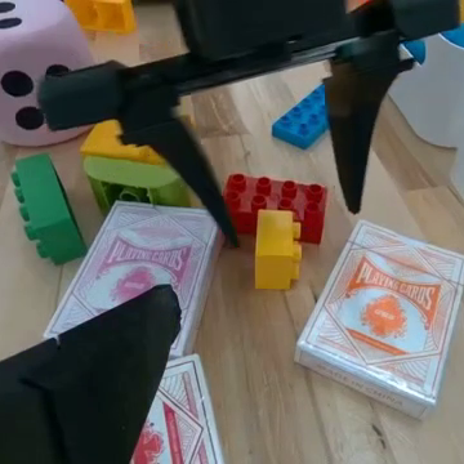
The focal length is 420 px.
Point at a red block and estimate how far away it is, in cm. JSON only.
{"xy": [253, 193], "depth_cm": 26.0}
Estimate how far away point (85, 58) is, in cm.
28.7
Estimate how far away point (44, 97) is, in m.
0.159
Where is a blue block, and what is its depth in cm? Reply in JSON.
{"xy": [302, 124], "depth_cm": 32.1}
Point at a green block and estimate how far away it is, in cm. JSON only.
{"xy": [53, 231], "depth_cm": 22.3}
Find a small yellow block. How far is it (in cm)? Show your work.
Location: (276, 245)
Edges: (278, 210), (278, 289)
Size in pixels = 289 - 210 = 79 px
Actual size ~ 4.3 cm
Distance = focal length * actual size / size in pixels = 420 * 4.3 / 79 = 22.9 cm
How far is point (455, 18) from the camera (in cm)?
17.7
